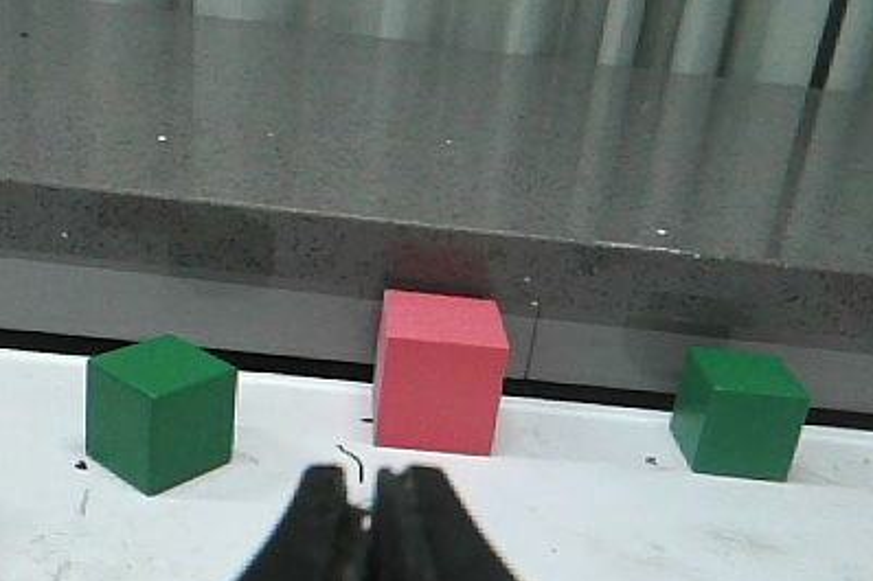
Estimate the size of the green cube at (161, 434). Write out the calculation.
Real size ≈ 7.0 cm
Edges: (161, 336), (161, 490)
Size in the image = 490 - 336 = 154 px
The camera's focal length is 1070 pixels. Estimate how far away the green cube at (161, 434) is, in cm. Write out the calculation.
Depth = focal length · real size / size in the image = 1070 · 7.0 / 154 = 48.6 cm
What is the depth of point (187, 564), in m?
0.42
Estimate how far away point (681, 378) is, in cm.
57.0
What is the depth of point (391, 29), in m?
1.14
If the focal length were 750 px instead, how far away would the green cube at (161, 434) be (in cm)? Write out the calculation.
Depth = focal length · real size / size in the image = 750 · 7.0 / 154 = 34.1 cm
